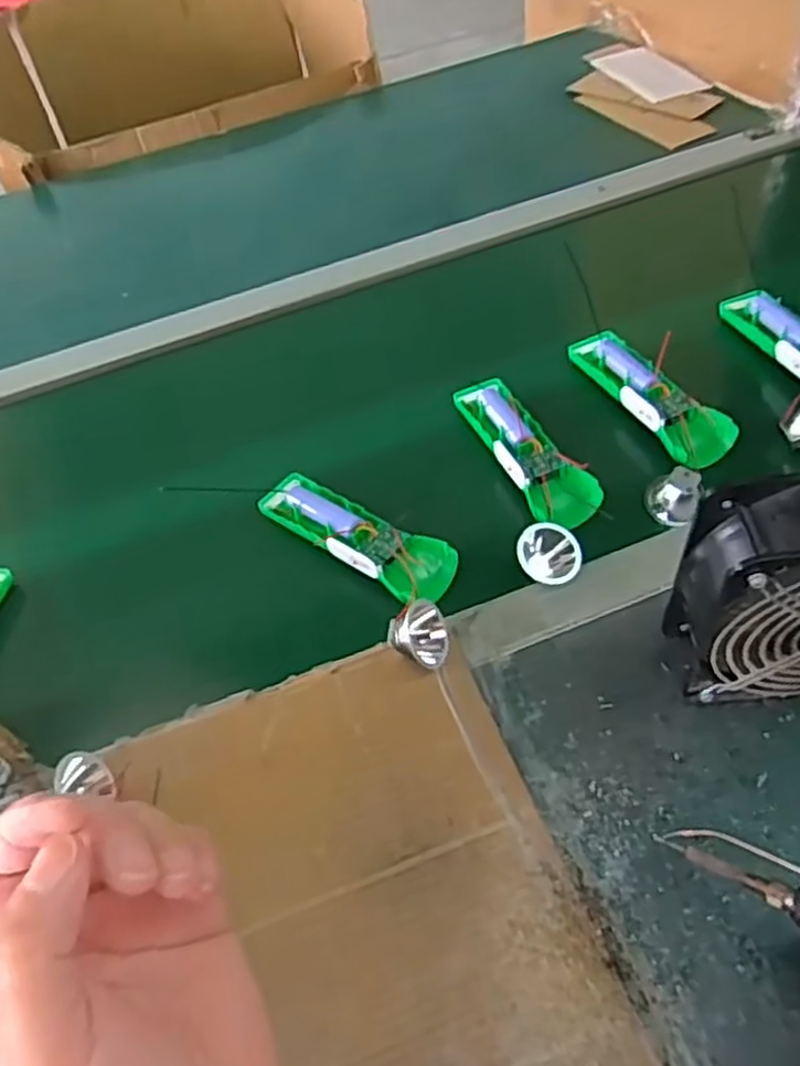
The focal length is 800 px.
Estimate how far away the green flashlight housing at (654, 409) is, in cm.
63.7
